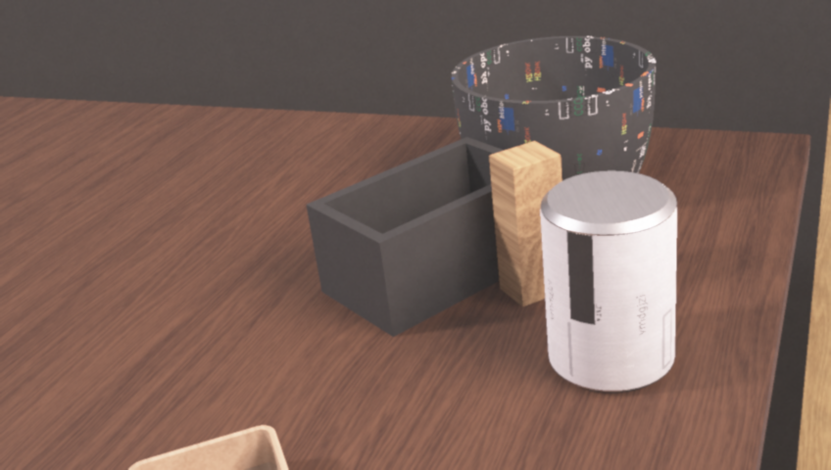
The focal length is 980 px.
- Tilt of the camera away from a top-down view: 62°
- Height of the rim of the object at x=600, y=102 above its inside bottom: 97 millimeters
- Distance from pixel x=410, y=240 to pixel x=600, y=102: 187 millimeters
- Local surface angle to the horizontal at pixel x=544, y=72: 87°
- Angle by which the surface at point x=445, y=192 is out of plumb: 0°
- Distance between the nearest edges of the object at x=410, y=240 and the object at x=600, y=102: 9 millimeters
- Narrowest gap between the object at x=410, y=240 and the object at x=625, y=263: 82 millimeters
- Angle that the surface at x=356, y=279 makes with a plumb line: 0°
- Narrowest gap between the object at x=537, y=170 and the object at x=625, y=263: 44 millimeters
